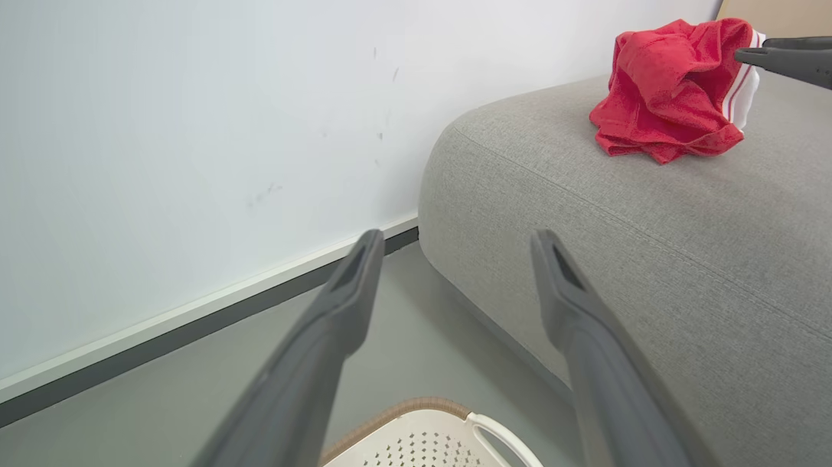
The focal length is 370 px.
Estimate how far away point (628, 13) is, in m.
0.862
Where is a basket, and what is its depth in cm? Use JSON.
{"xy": [418, 448], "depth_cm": 38.3}
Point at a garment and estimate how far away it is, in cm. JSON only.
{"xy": [670, 114], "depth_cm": 36.6}
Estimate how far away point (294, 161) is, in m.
0.518
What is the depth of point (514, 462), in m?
0.351
